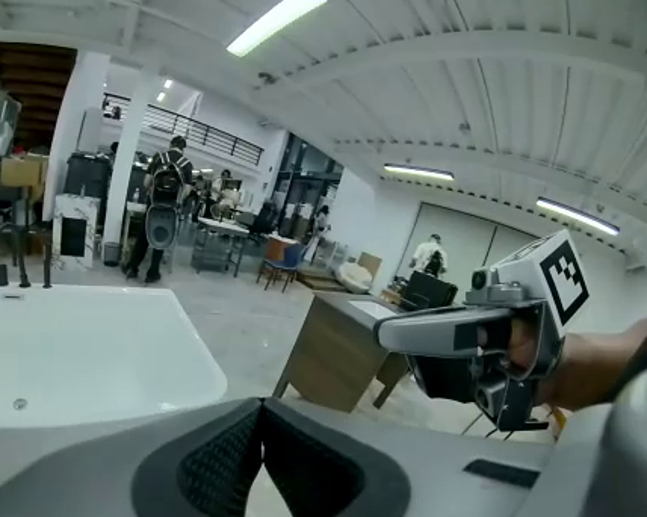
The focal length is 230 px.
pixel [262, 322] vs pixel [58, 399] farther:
pixel [262, 322]
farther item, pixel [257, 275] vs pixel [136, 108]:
pixel [257, 275]
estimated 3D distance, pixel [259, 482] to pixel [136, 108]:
11.8ft
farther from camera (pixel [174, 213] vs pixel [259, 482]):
pixel [174, 213]
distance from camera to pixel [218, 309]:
7.0ft
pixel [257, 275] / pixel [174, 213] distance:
6.6ft
